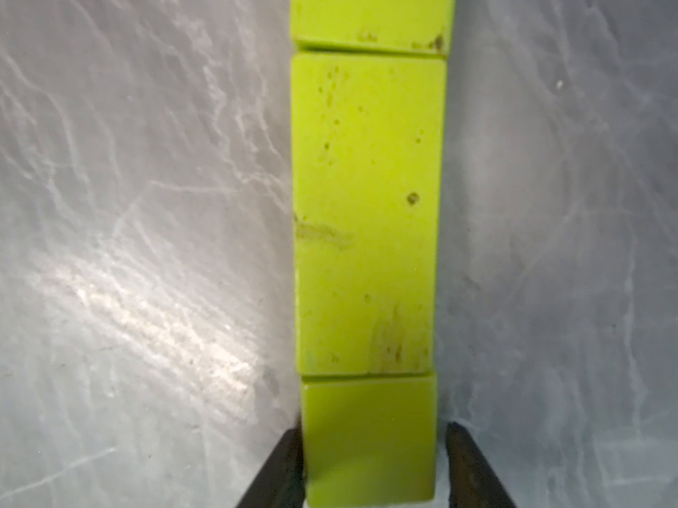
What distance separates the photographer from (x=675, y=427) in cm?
9.7

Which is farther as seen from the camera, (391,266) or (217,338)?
(217,338)

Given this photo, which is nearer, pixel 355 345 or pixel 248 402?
pixel 355 345

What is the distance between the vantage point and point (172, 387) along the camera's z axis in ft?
0.327

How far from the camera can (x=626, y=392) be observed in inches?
3.75

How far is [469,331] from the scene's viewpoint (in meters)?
0.093

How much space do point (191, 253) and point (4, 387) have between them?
5.7 centimetres

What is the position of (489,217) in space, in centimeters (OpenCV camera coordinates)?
(3.7, -0.9, 8.7)

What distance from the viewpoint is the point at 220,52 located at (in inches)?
3.23

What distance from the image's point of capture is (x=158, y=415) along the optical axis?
10.2 centimetres

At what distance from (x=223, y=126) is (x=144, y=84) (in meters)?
0.018

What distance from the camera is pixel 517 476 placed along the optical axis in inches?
4.02

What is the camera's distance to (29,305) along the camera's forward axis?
9.6 cm

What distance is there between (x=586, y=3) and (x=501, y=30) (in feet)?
0.067

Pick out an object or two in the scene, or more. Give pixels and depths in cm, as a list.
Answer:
- small green cube (368, 446): 8.4 cm

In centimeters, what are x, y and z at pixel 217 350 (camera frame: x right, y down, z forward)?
(-3.0, 2.2, 9.7)

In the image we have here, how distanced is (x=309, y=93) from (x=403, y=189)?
0.079 ft
